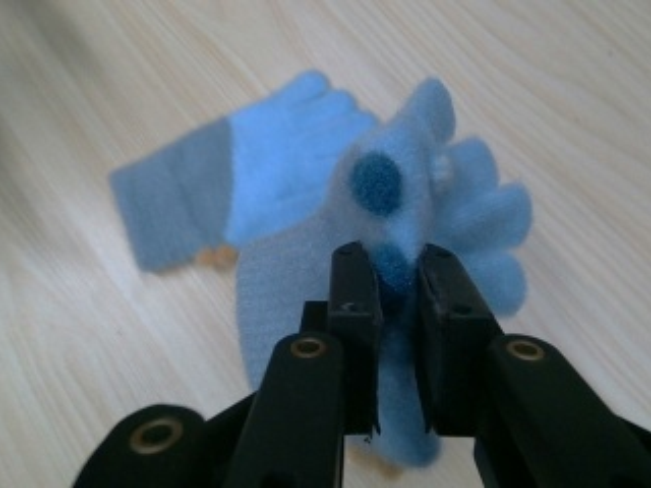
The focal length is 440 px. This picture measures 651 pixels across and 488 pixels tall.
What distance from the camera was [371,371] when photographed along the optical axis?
0.228ft

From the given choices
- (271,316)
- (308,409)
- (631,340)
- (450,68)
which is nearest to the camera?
(308,409)

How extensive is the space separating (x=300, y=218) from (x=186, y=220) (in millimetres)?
54

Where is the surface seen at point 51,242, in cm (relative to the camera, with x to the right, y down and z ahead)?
(-13.9, -0.1, 22.9)

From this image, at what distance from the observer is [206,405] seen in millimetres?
207

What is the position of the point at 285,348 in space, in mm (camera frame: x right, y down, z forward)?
(-6, 15, 64)

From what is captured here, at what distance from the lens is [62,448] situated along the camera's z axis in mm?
205

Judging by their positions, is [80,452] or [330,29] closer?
[80,452]

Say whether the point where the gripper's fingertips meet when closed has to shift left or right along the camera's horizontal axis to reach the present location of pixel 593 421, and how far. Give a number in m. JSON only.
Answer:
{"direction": "right", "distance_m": 0.019}

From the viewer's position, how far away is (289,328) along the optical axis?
109 millimetres

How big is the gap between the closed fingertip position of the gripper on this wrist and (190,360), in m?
0.135

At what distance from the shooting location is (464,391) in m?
0.069

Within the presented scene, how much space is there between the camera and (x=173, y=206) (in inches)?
8.42

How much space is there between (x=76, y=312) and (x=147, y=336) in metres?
0.038

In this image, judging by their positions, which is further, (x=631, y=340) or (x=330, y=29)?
(x=330, y=29)

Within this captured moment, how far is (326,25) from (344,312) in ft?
0.754

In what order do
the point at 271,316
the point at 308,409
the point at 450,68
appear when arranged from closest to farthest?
the point at 308,409 → the point at 271,316 → the point at 450,68

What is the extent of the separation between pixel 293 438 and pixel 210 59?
246 millimetres

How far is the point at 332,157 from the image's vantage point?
22.5 cm

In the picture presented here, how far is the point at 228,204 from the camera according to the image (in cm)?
21.8

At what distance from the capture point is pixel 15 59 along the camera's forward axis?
10.14 inches

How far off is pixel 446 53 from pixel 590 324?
0.534 ft

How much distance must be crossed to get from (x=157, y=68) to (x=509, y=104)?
0.197 meters

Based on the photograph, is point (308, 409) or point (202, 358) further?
point (202, 358)

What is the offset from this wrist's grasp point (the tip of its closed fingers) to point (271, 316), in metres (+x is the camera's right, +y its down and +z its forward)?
(-0.028, 0.010, 0.003)

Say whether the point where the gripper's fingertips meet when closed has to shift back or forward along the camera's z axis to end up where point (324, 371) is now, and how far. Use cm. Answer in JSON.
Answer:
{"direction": "back", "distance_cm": 5.2}

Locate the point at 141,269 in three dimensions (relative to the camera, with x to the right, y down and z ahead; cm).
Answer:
(-9.2, 1.3, 22.4)
